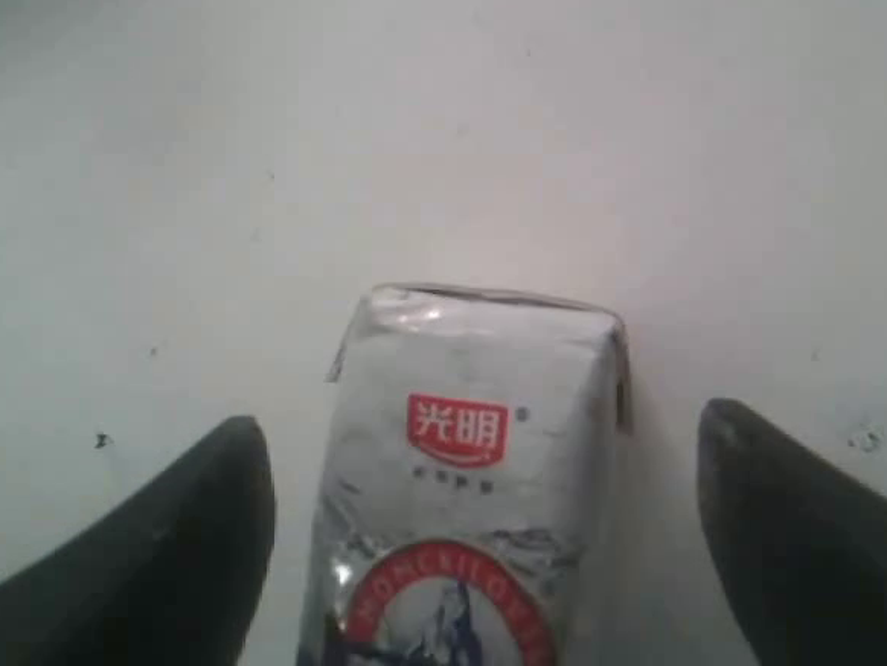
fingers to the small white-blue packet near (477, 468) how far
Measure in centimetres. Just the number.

0.3

